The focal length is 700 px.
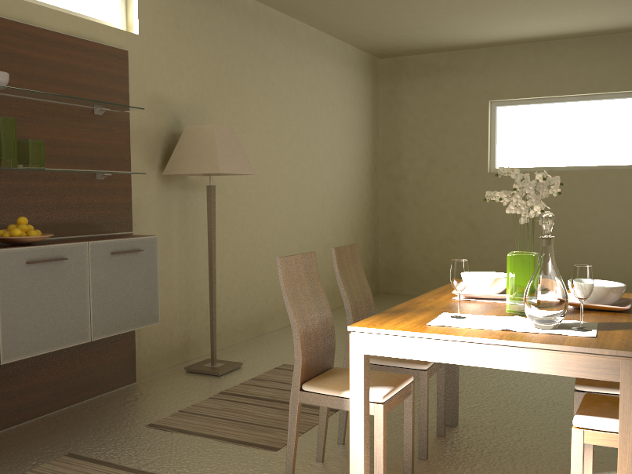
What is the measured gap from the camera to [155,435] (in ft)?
12.1

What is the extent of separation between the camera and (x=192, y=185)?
5358 mm

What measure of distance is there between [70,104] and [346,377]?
238 cm

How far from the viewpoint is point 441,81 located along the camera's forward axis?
8.55m

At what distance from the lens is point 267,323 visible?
646 centimetres

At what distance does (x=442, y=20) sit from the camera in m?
6.99

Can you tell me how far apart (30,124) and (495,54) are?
592 cm

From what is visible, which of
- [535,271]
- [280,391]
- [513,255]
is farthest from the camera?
[280,391]

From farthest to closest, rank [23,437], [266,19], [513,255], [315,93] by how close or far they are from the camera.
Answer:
1. [315,93]
2. [266,19]
3. [23,437]
4. [513,255]

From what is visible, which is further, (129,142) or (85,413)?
(129,142)

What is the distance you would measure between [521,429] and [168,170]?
2.86 metres

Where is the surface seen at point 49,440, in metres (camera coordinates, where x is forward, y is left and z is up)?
(3.61, 1.42, -1.08)

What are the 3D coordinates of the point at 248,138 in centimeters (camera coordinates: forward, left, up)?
(609, 59, 86)

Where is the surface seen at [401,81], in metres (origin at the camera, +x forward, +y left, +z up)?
(8.78, -1.06, 1.94)

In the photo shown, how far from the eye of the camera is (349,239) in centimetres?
814

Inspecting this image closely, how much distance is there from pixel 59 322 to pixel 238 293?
2429 millimetres

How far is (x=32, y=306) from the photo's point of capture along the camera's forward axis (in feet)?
11.5

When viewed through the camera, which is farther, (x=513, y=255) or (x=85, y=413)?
(x=85, y=413)

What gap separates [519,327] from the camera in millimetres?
2588

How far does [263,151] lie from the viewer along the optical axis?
6314mm

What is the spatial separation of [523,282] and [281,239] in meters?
3.96

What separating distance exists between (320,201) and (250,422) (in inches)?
150

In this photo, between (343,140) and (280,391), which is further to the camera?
(343,140)
